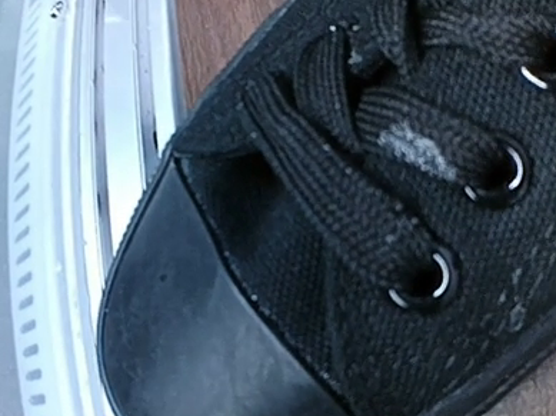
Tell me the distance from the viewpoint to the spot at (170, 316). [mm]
77 mm

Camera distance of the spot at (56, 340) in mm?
181 mm

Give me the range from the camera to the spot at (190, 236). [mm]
78 mm

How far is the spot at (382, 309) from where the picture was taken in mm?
59 mm

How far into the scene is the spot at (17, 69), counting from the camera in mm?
258 mm

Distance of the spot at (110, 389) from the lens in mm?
84 mm

